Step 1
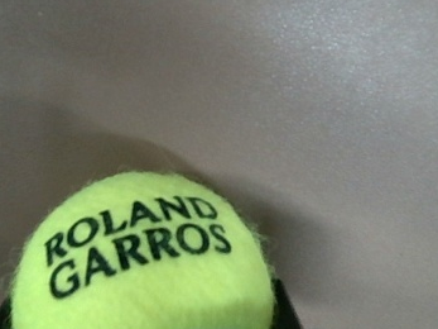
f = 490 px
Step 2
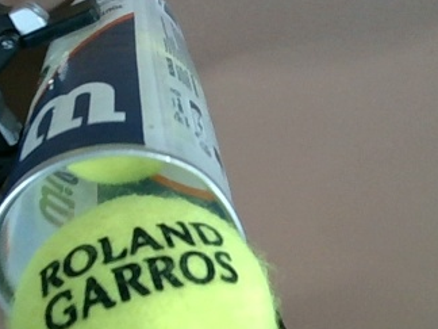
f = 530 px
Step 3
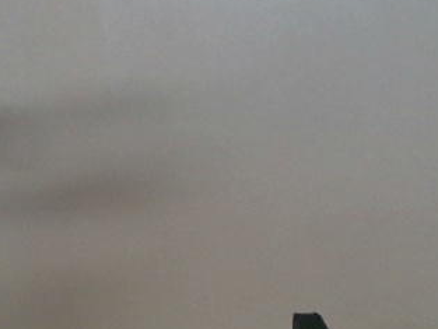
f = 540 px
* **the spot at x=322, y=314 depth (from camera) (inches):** 28.1
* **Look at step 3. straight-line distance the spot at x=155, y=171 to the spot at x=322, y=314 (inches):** 11.1
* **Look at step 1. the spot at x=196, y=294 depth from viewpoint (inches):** 4.6
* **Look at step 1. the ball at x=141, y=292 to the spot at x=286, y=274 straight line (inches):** 2.8
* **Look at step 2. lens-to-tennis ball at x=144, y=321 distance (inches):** 4.2
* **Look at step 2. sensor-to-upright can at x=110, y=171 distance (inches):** 6.0
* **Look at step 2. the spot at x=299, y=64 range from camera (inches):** 14.0
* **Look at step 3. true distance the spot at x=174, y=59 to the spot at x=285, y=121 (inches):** 5.8
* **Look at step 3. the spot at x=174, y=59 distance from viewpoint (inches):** 24.1
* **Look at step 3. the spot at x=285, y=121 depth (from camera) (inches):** 25.2
